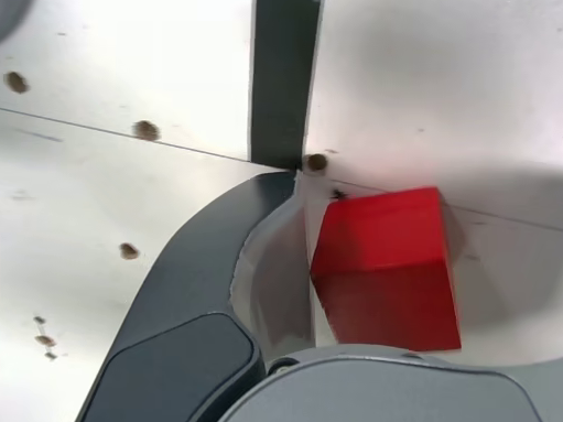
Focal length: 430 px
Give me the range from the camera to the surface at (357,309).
approx. 13.0 cm
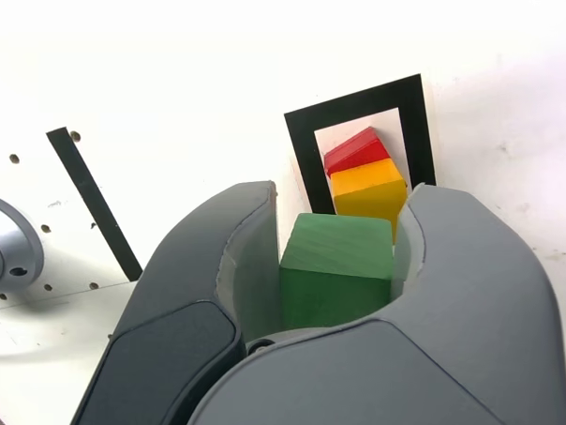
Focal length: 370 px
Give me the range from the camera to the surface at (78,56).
approx. 26.7 cm
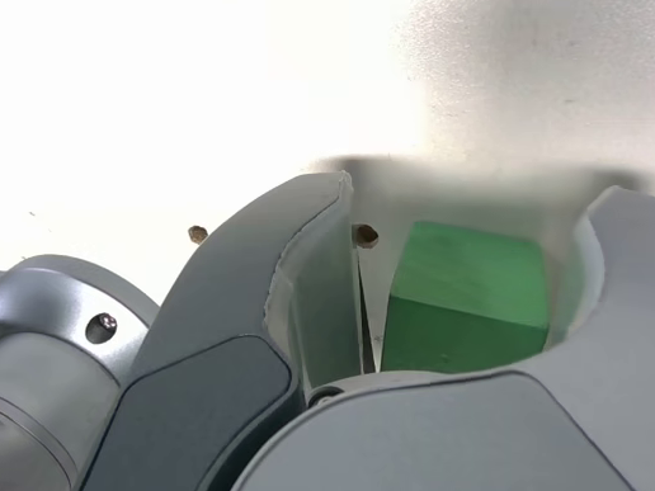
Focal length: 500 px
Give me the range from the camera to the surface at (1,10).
approx. 16.1 cm
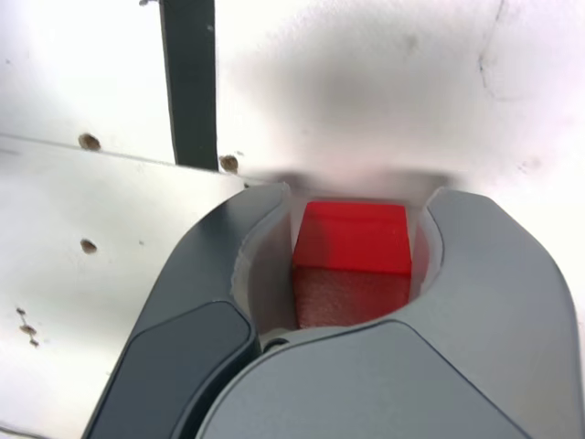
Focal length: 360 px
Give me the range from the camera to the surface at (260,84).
approx. 13.5 cm
